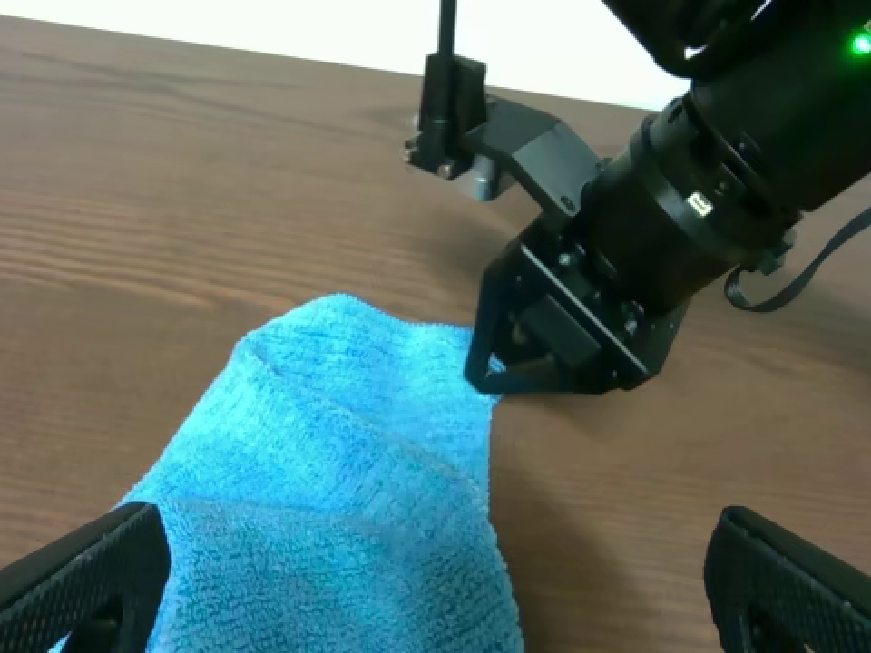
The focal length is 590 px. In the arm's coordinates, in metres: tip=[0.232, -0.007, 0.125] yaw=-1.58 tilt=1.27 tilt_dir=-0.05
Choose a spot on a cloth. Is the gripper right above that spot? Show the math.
Cloth: at (316, 479)
Going straight down, the gripper lands: below the image
Error right in the image ≈ -0.029 m
Error up in the image ≈ 0.080 m
Image right, in the arm's axes = (cos(yaw), sin(yaw)) = (cos(-1.58), sin(-1.58)) = (-0.009, -1.000)
Image up, in the arm's axes = (-sin(yaw), cos(yaw)) = (1.000, -0.009)
Move = error right · image right + error up · image up = -0.029 · (-0.009, -1.000) + 0.080 · (1.000, -0.009) = (0.080, 0.028) m
New position = tip + move = (0.232, -0.007) + (0.080, 0.028) = (0.312, 0.021) m
Length of the move = √(0.080² + 0.028²) = 0.085 m
Lined up (within 0.02 m)? 0.085 ≥ 0.02, so no
